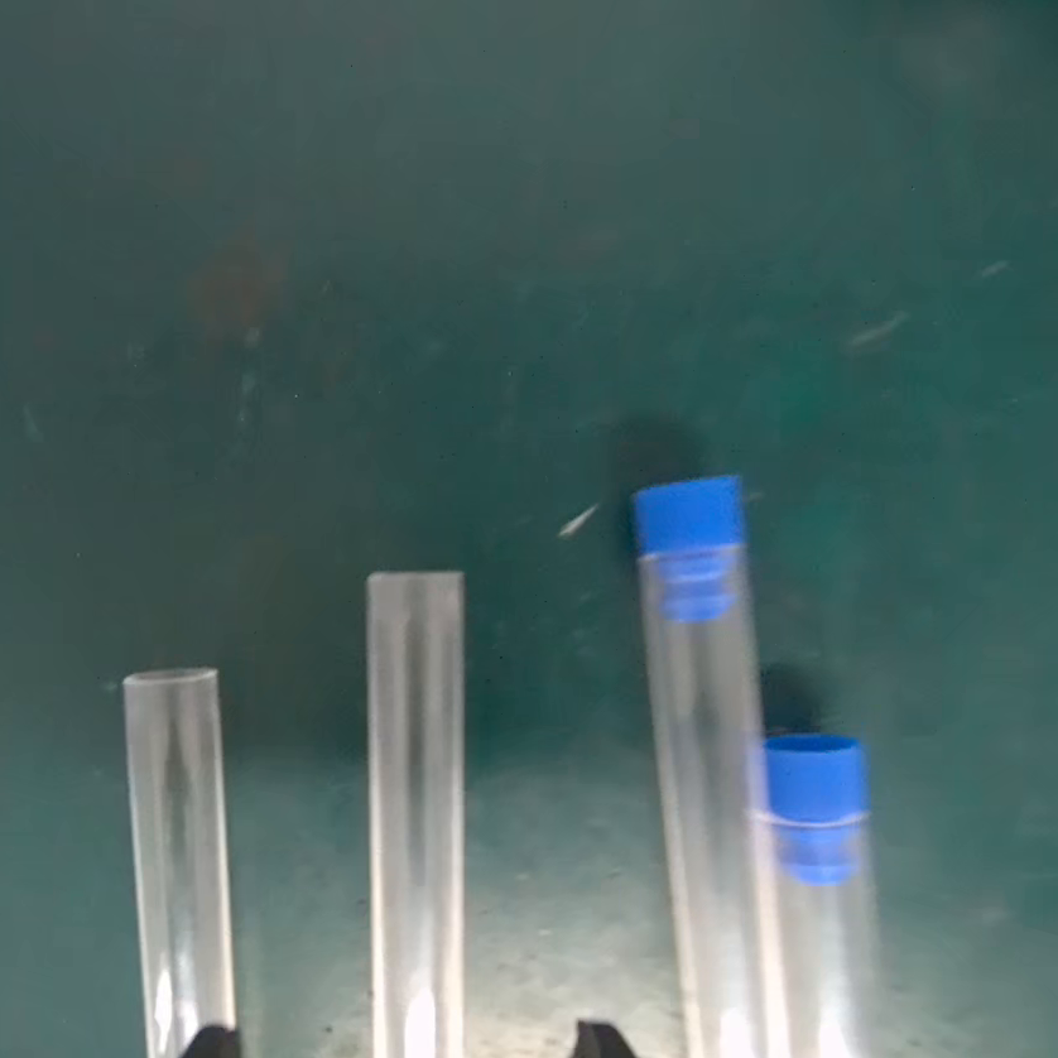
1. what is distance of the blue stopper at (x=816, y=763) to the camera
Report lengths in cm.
~13 centimetres
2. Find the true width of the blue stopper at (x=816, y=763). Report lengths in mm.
~15 millimetres
